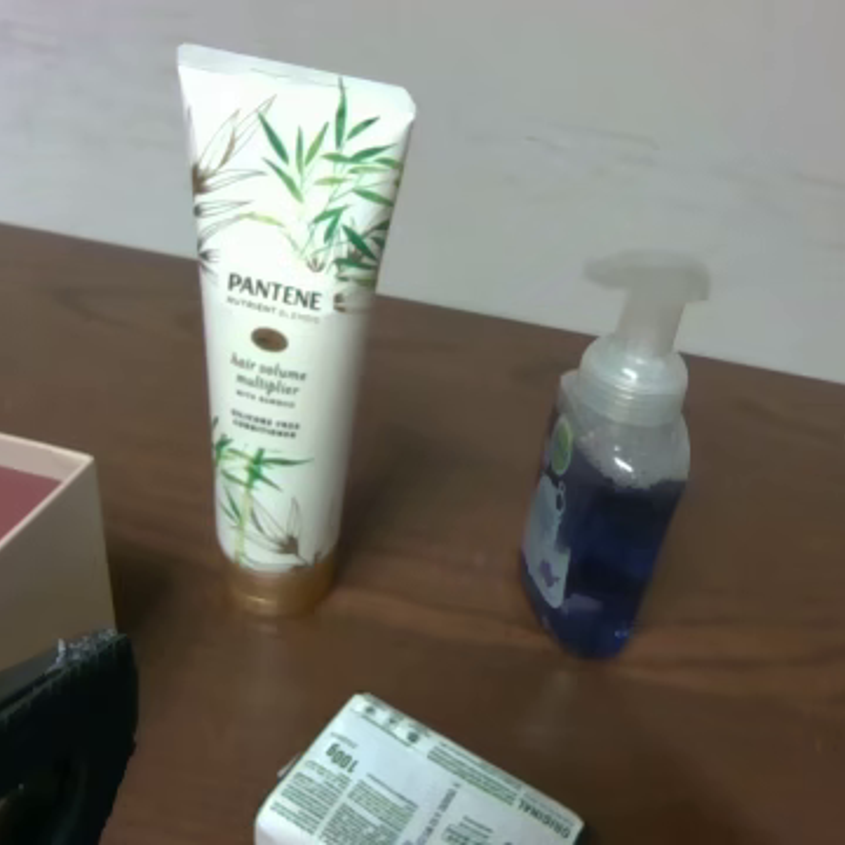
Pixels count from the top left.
<question>As seen in this image, should the gripper go down or up to line up with the tube?</question>
<answer>up</answer>
<question>For the blue bottle, the stationary target, which direction must the tube be moved horizontally in the image?</question>
<answer>right</answer>
<question>Picture-wise, does getting the blue bottle to the tube require moving it down or up?</question>
<answer>up</answer>
<question>Assess: does a 40 cm forward motion of the gripper leave the fingertips short of the blue bottle?</question>
<answer>nope</answer>
<question>Along the gripper's pointing axis, does a displacement of 10 cm bring the fingertips beyond the plane level with the tube?</question>
<answer>nope</answer>
